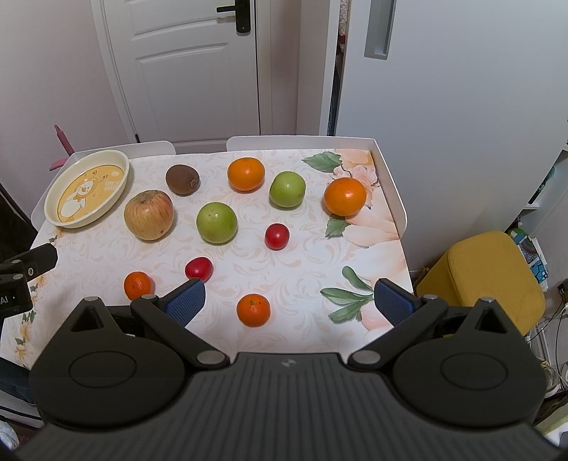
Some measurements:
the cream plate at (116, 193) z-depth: 37.5 cm.
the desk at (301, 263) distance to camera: 33.6 cm.
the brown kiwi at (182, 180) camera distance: 39.5 cm.
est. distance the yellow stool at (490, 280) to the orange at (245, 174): 80.9 cm.
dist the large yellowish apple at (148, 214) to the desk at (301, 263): 21.0 cm.
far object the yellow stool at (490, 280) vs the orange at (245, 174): The yellow stool.
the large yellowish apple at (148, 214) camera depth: 31.3 cm.
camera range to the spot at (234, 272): 32.6 cm.
